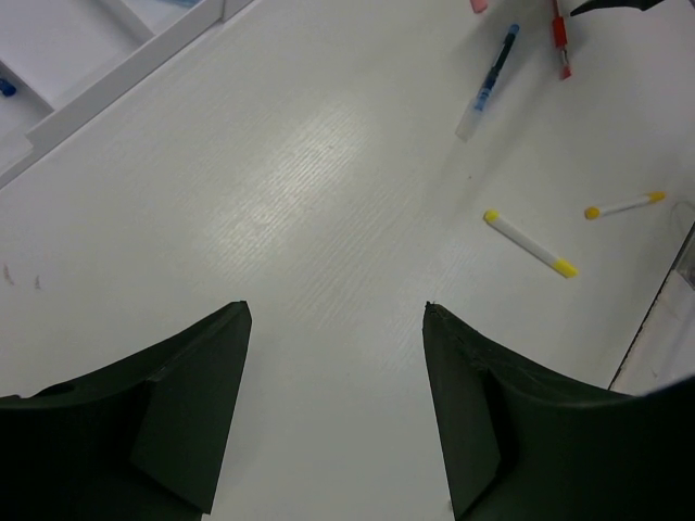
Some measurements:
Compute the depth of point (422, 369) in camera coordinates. 37.4 cm
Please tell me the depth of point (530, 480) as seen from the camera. 6.4 cm
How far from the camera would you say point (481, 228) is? 40.7 cm
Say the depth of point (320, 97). 35.6 cm
